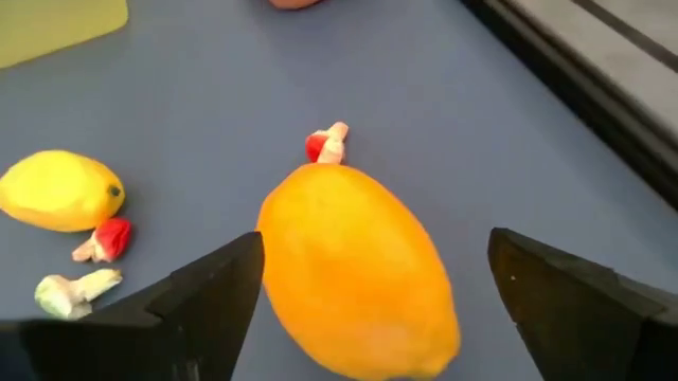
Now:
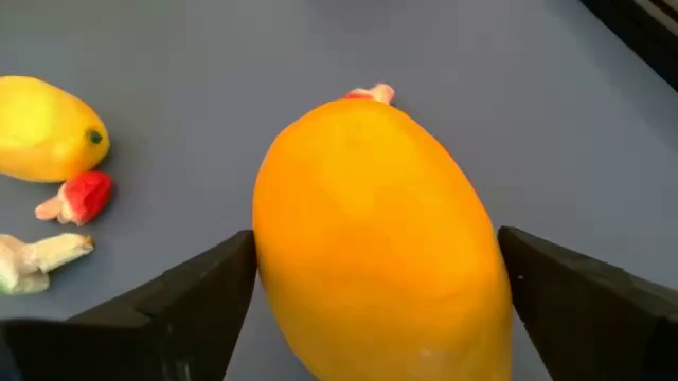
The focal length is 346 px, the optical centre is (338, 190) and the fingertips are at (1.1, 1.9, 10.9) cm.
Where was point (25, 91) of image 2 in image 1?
[58, 163]
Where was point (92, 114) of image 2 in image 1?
[110, 173]
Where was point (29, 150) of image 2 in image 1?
[64, 209]
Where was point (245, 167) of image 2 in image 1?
[241, 208]
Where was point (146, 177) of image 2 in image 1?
[158, 217]
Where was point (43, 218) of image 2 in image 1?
[80, 259]
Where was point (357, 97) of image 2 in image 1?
[320, 154]
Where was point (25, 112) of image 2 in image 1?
[61, 180]
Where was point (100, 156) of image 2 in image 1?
[119, 204]
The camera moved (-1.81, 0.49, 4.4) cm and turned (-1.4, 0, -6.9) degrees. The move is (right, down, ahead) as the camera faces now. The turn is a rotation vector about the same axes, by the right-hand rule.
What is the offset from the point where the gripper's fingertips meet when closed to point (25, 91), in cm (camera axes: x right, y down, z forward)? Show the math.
In image 1: (58, 163)
Lens distortion: small
Corrected for the turn = (58, 163) rotated by (1.4, 0, 6.9) degrees = (63, 121)
Shift in x = 63 − 25 = 38 px
Pixels from centre = 63 − 338 = -275 px
Depth = (focal length × move right − pixels from centre × move ahead) ÷ shift = (346 × (-1.81) − (-275) × 4.4) ÷ 38 = (-626.26 − (-1210)) ÷ 38 = 583.74 ÷ 38 = 15.4 cm
Right of the camera ≈ -14.1 cm
Down from the camera ≈ -4.4 cm
Offset = (right, down, depth) − fingertips = (-14.1, -4.4, 15.4) − (1.1, 1.9, 10.9) = (-15.2, -6.3, 4.5) cm
Between the fingers? no
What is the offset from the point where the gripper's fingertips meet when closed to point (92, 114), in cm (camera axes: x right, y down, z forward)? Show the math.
In image 1: (110, 173)
Lens distortion: small
Corrected for the turn = (110, 173) rotated by (1.4, 0, 6.9) degrees = (114, 137)
Shift in y = 137 − 114 = 23 px
Pixels from centre = 137 − 190 = -53 px
Depth = (focal length × move down − pixels from centre × move ahead) ÷ shift = (346 × 0.49 − (-53) × 4.4) ÷ 23 = (169.54 − (-233.2)) ÷ 23 = 402.74 ÷ 23 = 17.5 cm
Right of the camera ≈ -12.6 cm
Down from the camera ≈ -3.9 cm
Offset = (right, down, depth) − fingertips = (-12.6, -3.9, 17.5) − (1.1, 1.9, 10.9) = (-13.7, -5.8, 6.6) cm
Between the fingers? no
